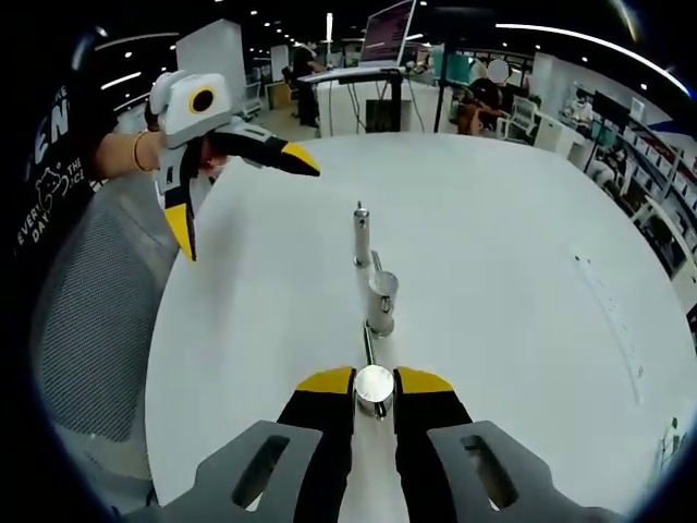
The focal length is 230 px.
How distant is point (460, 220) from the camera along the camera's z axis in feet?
0.95

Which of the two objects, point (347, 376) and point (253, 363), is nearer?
point (347, 376)

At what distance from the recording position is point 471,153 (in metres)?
0.46

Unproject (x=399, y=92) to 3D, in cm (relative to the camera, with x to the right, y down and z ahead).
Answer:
(12.6, -61.0, 63.5)

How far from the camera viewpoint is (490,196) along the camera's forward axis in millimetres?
334

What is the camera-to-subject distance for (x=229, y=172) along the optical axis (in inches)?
16.36

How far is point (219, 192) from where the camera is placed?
360mm

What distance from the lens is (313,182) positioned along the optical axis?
14.04 inches

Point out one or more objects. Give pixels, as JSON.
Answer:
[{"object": "cotter pin", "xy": [368, 343]}]

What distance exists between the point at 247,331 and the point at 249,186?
0.932ft

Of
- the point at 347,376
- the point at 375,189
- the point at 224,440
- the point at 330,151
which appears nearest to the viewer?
the point at 347,376

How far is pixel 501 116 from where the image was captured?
160.8 cm

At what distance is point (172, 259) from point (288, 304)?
0.24m

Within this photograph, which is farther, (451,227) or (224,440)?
(451,227)

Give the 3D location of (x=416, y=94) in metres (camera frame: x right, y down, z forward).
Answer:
(0.462, -1.485, 1.553)

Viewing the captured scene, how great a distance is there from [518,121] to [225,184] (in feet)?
12.66

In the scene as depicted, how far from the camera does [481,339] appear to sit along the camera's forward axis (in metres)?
0.18

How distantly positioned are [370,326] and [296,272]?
3.95 inches
